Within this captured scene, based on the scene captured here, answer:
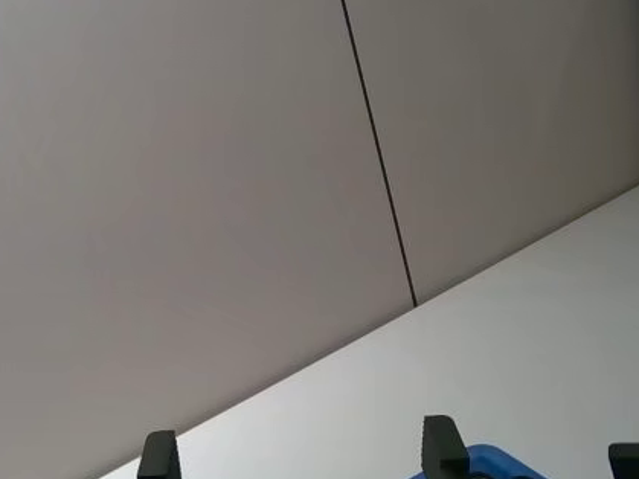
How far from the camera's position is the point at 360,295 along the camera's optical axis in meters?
0.637

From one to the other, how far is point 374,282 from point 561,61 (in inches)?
13.80

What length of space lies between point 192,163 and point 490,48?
36.2 centimetres

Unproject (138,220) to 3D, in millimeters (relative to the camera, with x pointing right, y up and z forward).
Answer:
(-155, 16, 502)

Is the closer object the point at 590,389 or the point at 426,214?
the point at 590,389

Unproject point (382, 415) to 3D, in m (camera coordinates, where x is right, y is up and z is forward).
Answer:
(0.052, -0.147, 0.508)

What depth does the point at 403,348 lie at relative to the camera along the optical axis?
1.964ft

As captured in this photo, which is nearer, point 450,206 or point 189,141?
point 189,141

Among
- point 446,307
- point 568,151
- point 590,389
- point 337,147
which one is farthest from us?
point 568,151

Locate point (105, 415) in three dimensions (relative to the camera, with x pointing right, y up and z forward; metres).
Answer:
(-0.188, -0.155, 0.513)

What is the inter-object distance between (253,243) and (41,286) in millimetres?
191

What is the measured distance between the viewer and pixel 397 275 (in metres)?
0.659

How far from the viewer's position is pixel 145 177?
0.500m

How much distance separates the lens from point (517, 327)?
23.15 inches

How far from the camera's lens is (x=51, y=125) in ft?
1.493

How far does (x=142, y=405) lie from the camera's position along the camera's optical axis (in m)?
0.530

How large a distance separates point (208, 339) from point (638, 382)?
0.354m

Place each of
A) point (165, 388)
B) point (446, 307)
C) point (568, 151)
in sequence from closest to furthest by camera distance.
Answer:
1. point (165, 388)
2. point (446, 307)
3. point (568, 151)

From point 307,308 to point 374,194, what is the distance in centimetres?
13.6

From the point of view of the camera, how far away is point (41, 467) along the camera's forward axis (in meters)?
0.489

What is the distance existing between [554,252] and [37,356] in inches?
22.15

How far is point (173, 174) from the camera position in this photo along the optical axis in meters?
0.512

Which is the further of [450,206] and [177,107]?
[450,206]
